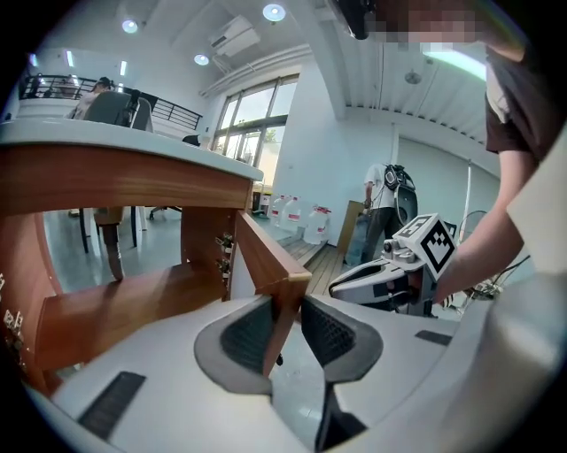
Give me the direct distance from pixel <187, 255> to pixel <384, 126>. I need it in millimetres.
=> I'd say 3332 millimetres.
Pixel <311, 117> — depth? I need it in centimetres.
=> 245.7 centimetres, roughly.
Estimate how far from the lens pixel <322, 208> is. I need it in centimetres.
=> Maybe 251.6 centimetres.
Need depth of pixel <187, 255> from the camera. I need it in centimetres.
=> Depth: 49.5 centimetres.
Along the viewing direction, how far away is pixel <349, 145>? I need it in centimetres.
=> That's 219.3 centimetres.
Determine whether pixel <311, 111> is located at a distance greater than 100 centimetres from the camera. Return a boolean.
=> True
